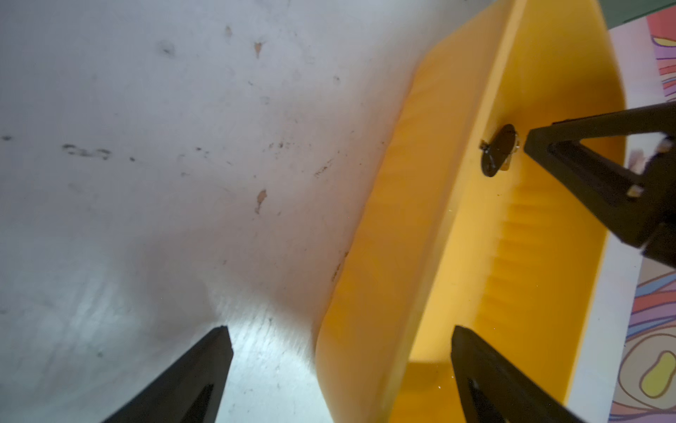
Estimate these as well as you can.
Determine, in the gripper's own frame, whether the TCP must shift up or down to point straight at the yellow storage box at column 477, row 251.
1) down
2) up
1) down
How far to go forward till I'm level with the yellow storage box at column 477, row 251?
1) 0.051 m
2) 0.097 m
2) 0.097 m
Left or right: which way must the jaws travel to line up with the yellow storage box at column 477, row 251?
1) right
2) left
1) right
